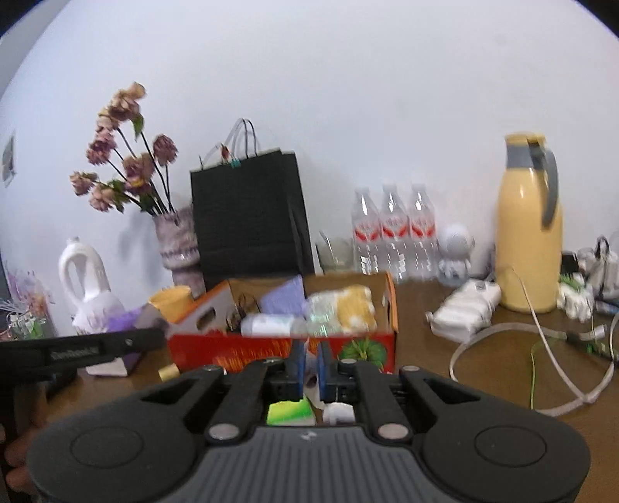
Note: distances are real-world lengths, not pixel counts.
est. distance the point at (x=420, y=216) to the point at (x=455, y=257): 12.0 cm
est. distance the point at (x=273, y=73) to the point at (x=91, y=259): 61.1 cm
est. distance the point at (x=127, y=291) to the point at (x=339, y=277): 87.3 cm
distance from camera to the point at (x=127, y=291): 95.5 cm
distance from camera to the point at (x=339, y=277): 53.8 cm
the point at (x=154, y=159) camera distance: 55.9 cm
